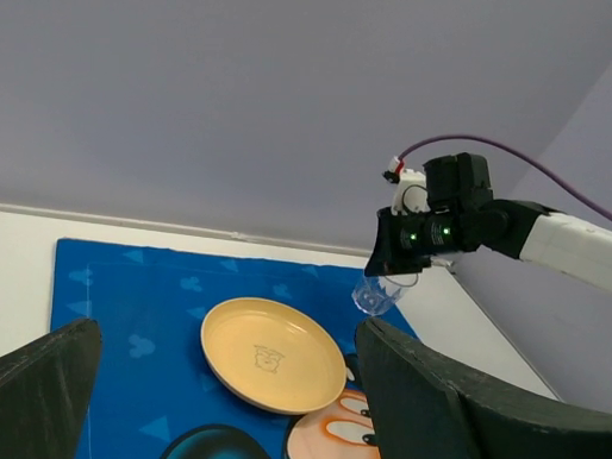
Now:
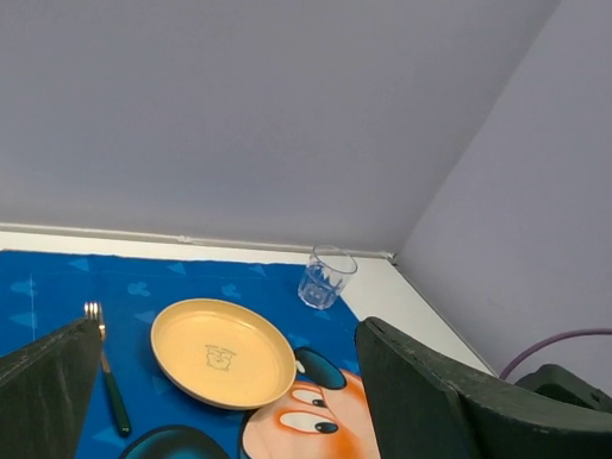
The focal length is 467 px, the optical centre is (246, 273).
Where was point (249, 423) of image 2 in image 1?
[295, 429]
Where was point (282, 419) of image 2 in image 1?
[329, 427]
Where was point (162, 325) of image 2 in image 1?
[212, 322]
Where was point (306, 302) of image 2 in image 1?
[359, 307]
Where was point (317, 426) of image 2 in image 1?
[364, 437]
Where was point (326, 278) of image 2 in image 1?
[383, 288]
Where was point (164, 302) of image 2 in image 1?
[216, 299]
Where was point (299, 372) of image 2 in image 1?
[348, 380]
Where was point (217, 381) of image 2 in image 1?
[264, 382]
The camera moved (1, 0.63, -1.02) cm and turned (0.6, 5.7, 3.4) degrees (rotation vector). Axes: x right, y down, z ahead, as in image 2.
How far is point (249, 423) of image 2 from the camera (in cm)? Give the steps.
Same point in image 1: (295, 429)
Lens distortion: small
Without the rotation = (295, 429) rotated by (-0.6, -5.7, -3.4) degrees = (258, 432)
Shift in x = 258 − 249 = 9 px, too small to triangulate
Estimated depth ≈ 55.8 cm
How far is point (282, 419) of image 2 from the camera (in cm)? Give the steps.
Same point in image 1: (329, 427)
Lens distortion: small
Without the rotation = (329, 427) rotated by (-0.6, -5.7, -3.4) degrees = (291, 427)
Shift in x = 291 − 282 = 9 px, too small to triangulate
Estimated depth ≈ 58.0 cm
